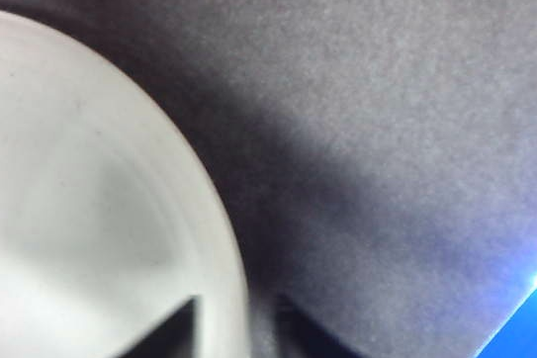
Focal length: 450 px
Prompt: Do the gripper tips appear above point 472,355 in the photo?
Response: Yes

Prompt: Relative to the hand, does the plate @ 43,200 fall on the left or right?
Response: Left

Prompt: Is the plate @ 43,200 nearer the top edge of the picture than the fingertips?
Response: Yes

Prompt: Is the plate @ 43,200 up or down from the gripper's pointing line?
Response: Up

